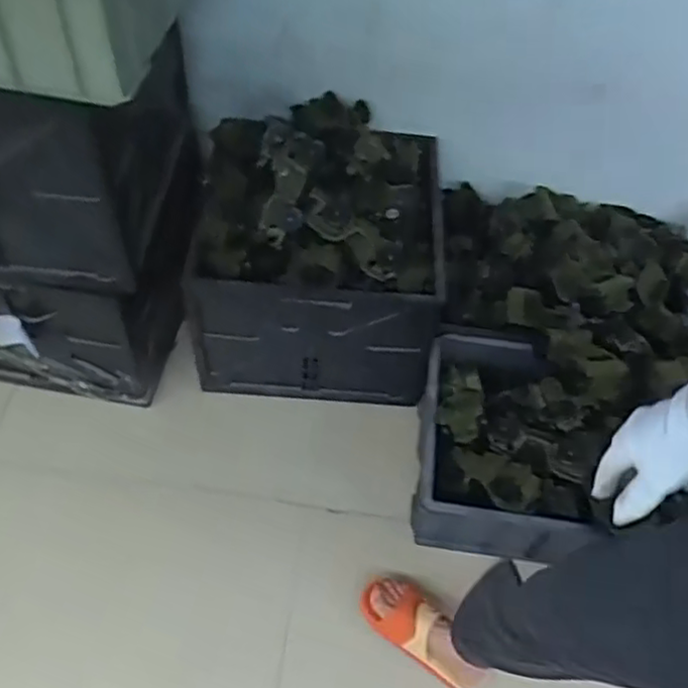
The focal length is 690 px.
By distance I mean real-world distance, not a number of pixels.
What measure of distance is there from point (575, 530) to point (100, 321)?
82.4 cm

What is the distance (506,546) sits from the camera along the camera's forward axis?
1143mm

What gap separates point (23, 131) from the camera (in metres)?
0.85

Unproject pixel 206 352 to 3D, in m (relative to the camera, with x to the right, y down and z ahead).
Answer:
(-0.249, 0.016, 1.253)

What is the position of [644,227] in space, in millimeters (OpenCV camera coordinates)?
(580, -225, 1336)

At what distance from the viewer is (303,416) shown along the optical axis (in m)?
1.31

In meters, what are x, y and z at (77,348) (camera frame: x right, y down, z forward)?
(-0.462, 0.008, 1.199)

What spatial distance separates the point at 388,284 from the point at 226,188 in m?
0.36

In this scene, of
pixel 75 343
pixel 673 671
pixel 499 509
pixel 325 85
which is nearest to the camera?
pixel 673 671

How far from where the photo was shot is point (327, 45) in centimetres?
119.3

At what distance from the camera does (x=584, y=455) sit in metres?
1.08

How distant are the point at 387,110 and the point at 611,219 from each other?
48.4cm

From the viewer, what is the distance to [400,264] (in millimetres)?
1114

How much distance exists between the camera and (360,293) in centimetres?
111.5

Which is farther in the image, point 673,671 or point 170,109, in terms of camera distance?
point 170,109

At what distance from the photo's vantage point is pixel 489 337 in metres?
1.26

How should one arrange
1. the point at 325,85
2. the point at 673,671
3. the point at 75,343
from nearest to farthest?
the point at 673,671
the point at 75,343
the point at 325,85

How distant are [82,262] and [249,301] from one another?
0.876ft

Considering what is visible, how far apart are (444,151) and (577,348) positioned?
55.3 cm

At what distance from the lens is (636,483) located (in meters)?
0.53

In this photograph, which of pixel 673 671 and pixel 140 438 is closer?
pixel 673 671

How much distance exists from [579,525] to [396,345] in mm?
409

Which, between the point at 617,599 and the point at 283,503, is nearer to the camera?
the point at 617,599
